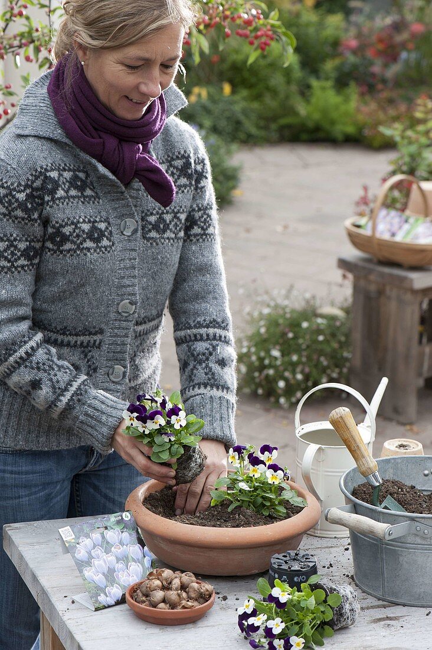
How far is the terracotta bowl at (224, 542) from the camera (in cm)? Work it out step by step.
Edge pixels: (125, 509), (320, 510)
Real size ≈ 31.4 cm
Size in pixels = √((320 - 125)² + (510 - 509)²) = 195 px
Focal length ≈ 1540 px
Distance from the camera = focal length · real size / size in pixels = 1540 · 31.4 / 195 = 248.0 cm
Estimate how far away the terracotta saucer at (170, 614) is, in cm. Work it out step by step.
Edge pixels: (125, 596), (213, 606)
Real size ≈ 13.5 cm
Size in pixels = √((213 - 125)² + (606 - 596)²) = 89 px
Distance from the camera = focal length · real size / size in pixels = 1540 · 13.5 / 89 = 233.6 cm
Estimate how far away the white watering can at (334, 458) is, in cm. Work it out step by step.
Edge pixels: (344, 384), (310, 534)
Real size ≈ 27.4 cm
Size in pixels = √((344 - 310)² + (534 - 384)²) = 154 px
Distance from the camera = focal length · real size / size in pixels = 1540 · 27.4 / 154 = 274.0 cm
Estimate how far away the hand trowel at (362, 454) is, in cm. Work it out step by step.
Edge pixels: (335, 409), (390, 510)
Real size ≈ 18.6 cm
Size in pixels = √((390 - 335)² + (510 - 409)²) = 115 px
Distance from the camera = focal length · real size / size in pixels = 1540 · 18.6 / 115 = 249.1 cm
